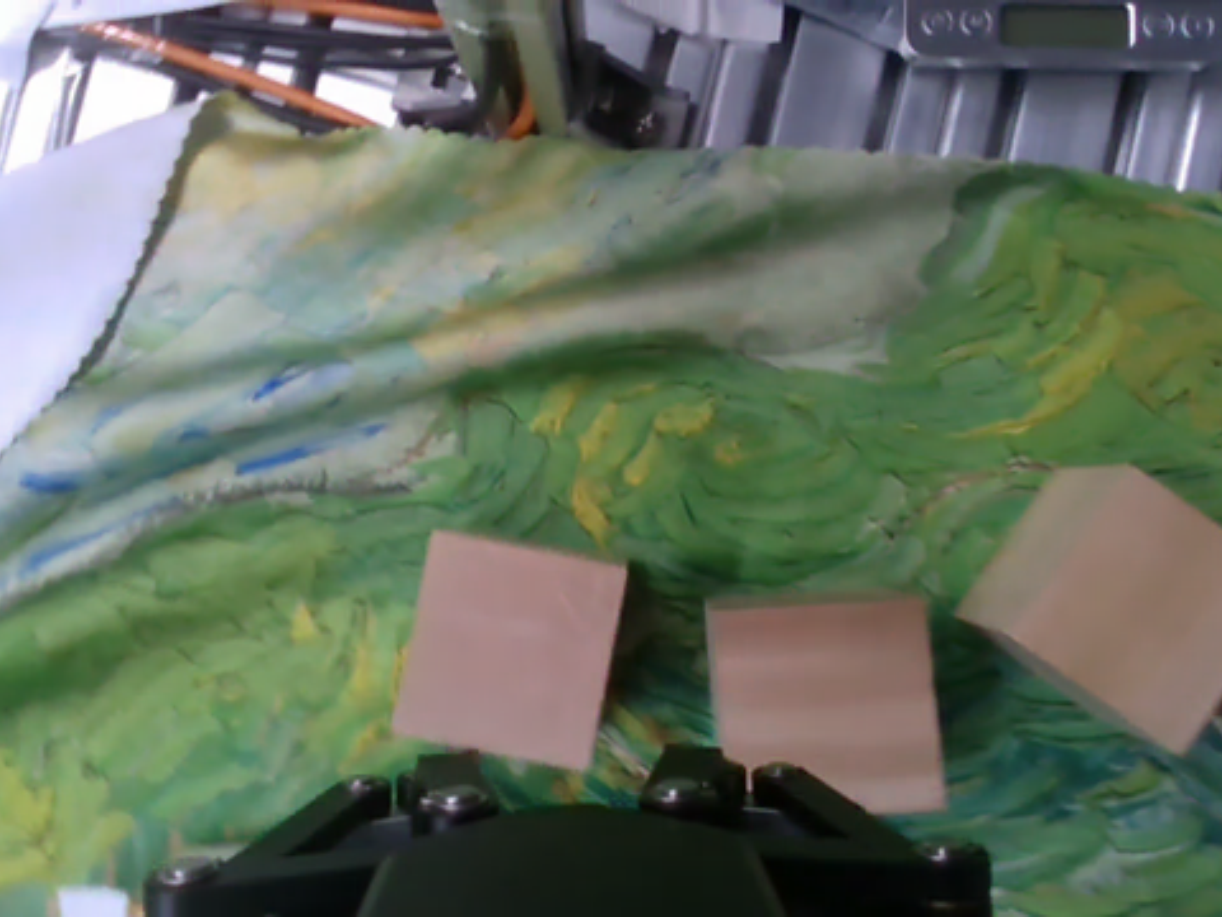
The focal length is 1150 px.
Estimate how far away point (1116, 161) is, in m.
0.39
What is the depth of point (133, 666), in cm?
39.0
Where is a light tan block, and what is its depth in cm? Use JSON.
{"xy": [821, 661], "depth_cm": 32.9}
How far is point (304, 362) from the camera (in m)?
0.38
